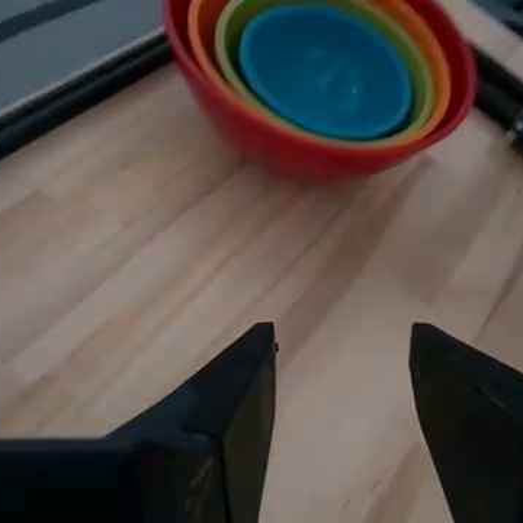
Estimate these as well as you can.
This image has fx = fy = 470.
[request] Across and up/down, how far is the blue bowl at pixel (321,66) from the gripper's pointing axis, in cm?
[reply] right: 0.2 centimeters, up: 8.1 centimeters
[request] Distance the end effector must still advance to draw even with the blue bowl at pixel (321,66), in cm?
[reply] about 37.1 centimeters
